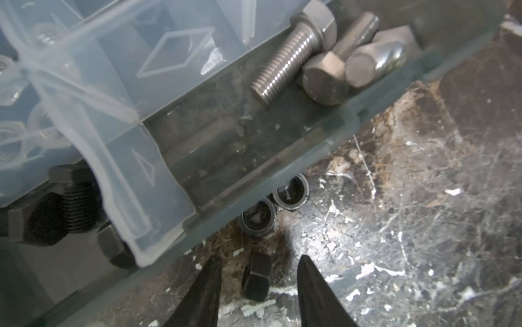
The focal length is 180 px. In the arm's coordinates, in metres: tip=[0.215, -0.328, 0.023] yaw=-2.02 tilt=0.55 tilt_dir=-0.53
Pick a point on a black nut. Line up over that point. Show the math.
Black nut: at (257, 278)
Going straight down, the gripper lands at: (257, 269)
Gap right in the picture ≈ 0.000 m
Gap up in the picture ≈ -0.001 m
Picture right, in the arm's axes = (cos(yaw), sin(yaw)) = (cos(-2.02), sin(-2.02)) = (-0.434, -0.901)
Picture up, in the arm's axes = (-sin(yaw), cos(yaw)) = (0.901, -0.434)
Move = gap right × picture right + gap up × picture up = 0.000 × (-0.434, -0.901) + (-0.001) × (0.901, -0.434) = (-0.001, 0.000) m
Goal = tip + move = (0.215, -0.328) + (-0.001, 0.000) = (0.214, -0.328) m
Length of the move = √((-0.001)² + 0.000²) = 0.001 m
Lined up before the move (within 0.02 m)? 0.001 < 0.02, so yes
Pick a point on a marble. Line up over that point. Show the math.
Marble: at (410, 226)
Going straight down, the gripper lands at: (257, 269)
Gap right in the picture ≈ 0.095 m
Gap up in the picture ≈ 0.016 m
Picture right, in the arm's axes = (cos(yaw), sin(yaw)) = (cos(-2.02), sin(-2.02)) = (-0.434, -0.901)
Picture up, in the arm's axes = (-sin(yaw), cos(yaw)) = (0.901, -0.434)
Move = gap right × picture right + gap up × picture up = 0.095 × (-0.434, -0.901) + 0.016 × (0.901, -0.434) = (-0.027, -0.093) m
Goal = tip + move = (0.215, -0.328) + (-0.027, -0.093) = (0.188, -0.421) m
Length of the move = √((-0.027)² + (-0.093)²) = 0.097 m
Lined up before the move (within 0.02 m)? 0.097 ≥ 0.02, so no
